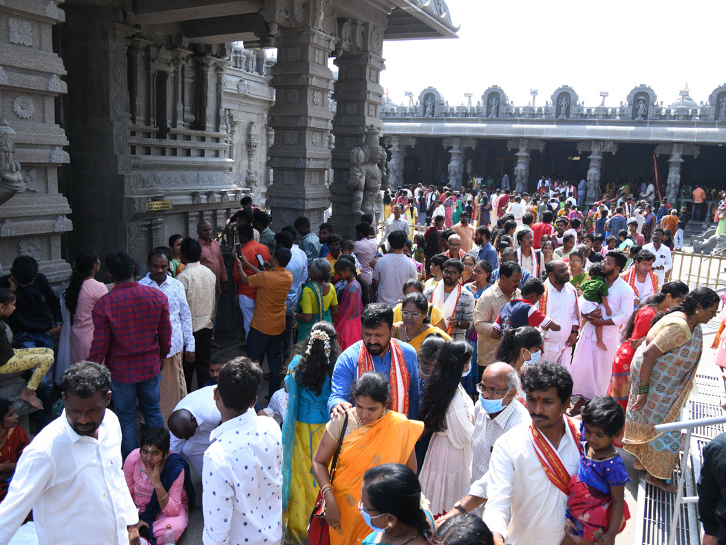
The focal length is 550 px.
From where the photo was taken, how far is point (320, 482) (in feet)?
9.35

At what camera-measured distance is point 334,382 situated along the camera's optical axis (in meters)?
3.33

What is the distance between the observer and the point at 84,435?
7.83 ft

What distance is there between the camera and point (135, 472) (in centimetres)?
365

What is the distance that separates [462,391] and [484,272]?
91.1 inches

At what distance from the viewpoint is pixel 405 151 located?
31618mm

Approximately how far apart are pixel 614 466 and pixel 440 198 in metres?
18.9

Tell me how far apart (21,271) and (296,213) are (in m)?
5.29

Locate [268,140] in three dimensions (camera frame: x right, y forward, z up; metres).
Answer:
(-3.98, 22.82, 5.53)

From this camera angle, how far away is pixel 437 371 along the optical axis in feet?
11.0

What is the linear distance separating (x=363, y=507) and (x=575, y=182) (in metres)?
29.6

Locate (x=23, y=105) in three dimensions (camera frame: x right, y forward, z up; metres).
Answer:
(-3.18, 5.06, 1.56)

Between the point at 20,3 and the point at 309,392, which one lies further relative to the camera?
the point at 20,3

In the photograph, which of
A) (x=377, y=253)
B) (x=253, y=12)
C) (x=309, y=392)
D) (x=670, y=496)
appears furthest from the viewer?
(x=253, y=12)

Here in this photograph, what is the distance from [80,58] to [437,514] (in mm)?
8832

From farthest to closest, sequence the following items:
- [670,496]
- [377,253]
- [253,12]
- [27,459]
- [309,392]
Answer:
[253,12]
[377,253]
[670,496]
[309,392]
[27,459]

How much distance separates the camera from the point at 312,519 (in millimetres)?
2959

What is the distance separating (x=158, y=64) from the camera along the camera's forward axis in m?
10.7

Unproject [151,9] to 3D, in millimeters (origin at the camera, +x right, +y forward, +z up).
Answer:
(-3472, 8927, 4319)

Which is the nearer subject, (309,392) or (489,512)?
(489,512)

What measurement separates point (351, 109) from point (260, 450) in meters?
9.49

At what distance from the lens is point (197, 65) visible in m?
12.1

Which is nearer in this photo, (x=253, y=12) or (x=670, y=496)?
(x=670, y=496)
